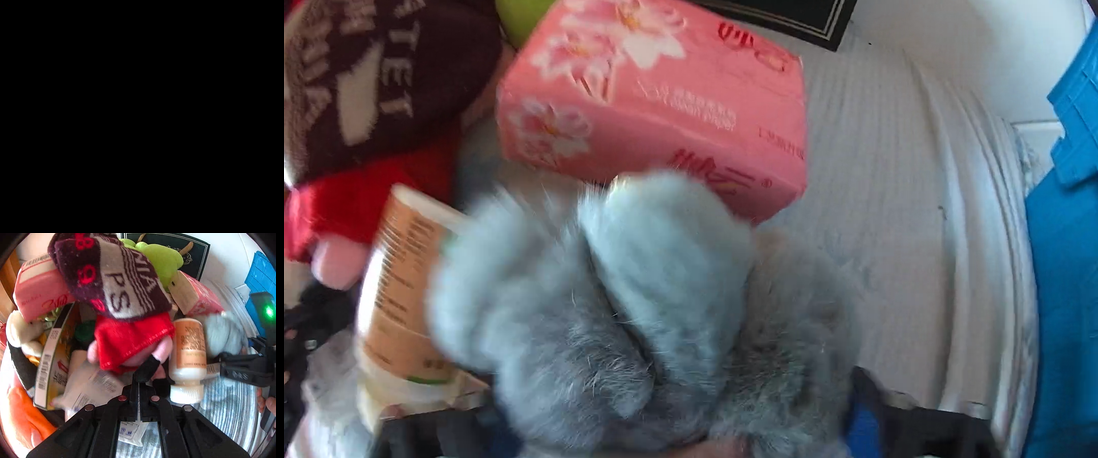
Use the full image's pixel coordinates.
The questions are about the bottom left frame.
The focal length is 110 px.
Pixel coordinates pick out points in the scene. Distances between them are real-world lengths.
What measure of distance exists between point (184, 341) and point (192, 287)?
0.327 feet

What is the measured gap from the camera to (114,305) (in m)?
0.076

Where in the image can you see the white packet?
(96, 388)

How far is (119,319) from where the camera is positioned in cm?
8.5

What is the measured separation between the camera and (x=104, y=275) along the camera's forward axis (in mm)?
62

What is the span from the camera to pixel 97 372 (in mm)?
108

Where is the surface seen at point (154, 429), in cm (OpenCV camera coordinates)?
(2.3, 10.9, 11.7)

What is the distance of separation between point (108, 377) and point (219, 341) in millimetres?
154

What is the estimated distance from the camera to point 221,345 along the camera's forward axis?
0.117 metres

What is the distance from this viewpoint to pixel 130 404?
0.074 metres

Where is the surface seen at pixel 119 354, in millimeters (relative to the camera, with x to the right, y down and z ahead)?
(-16, 4, 89)

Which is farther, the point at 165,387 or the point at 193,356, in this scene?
the point at 165,387

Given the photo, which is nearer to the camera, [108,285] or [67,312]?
[108,285]

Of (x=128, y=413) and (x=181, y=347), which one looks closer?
(x=128, y=413)

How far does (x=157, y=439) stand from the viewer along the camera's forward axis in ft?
0.357

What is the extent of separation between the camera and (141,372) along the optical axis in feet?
0.320

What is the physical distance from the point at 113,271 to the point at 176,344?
9.7 centimetres

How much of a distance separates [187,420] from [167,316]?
0.088 meters
